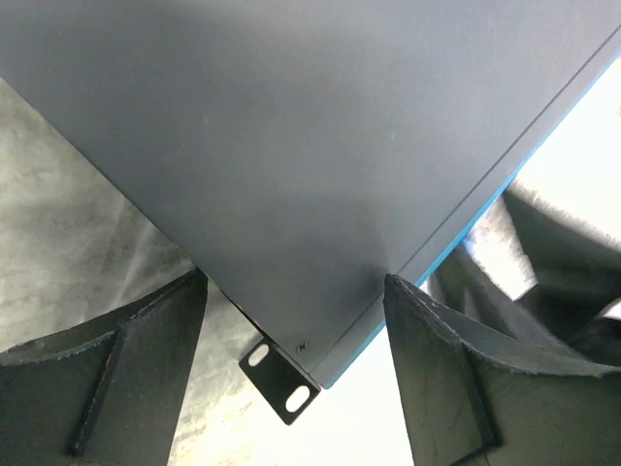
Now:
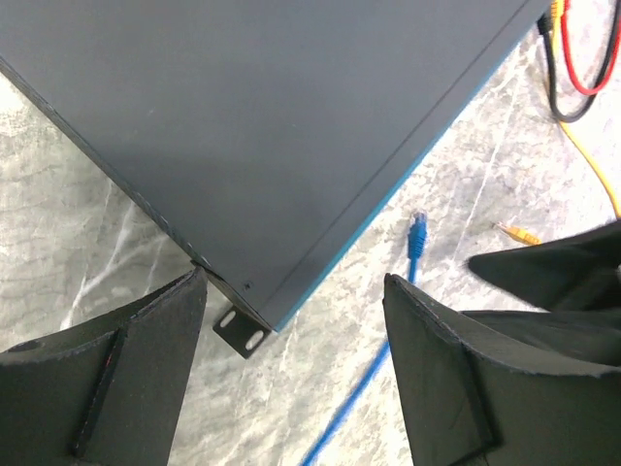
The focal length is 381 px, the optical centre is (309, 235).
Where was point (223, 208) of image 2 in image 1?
[287, 254]
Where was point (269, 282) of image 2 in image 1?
[326, 338]
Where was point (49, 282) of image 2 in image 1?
[34, 327]
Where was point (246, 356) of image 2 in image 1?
[288, 421]
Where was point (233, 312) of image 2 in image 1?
[265, 345]
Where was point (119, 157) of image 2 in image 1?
[151, 193]
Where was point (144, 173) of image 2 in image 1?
[185, 214]
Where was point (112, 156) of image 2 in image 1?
[139, 192]
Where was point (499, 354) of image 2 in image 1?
on the gripper
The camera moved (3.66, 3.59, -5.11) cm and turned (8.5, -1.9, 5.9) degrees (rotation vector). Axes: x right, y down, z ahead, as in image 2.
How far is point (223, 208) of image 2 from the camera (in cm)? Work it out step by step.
Match in image 1: (287, 254)
Lens distortion: small
With the camera's turn undone = (287, 254) rotated by (-8.5, 1.9, -5.9) degrees = (304, 313)
Disparity in y = 313 - 208 = 105 px
Pixels from centre = 313 - 235 = 78 px
Depth = (focal length × move down - pixels from centre × move ahead) / disparity = (381 × 3.59 - 78 × (-5.11)) / 105 = (1367.79 - (-398.58)) / 105 = 1766.37 / 105 = 16.8 cm
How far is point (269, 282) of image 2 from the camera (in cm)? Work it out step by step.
Match in image 1: (326, 338)
Lens distortion: small
With the camera's turn undone = (326, 338) rotated by (-8.5, 1.9, -5.9) degrees = (354, 399)
Disparity in y = 399 - 282 = 117 px
Pixels from centre = 399 - 235 = 164 px
Depth = (focal length × move down - pixels from centre × move ahead) / disparity = (381 × 3.59 - 164 × (-5.11)) / 117 = (1367.79 - (-838.04)) / 117 = 2205.83 / 117 = 18.9 cm
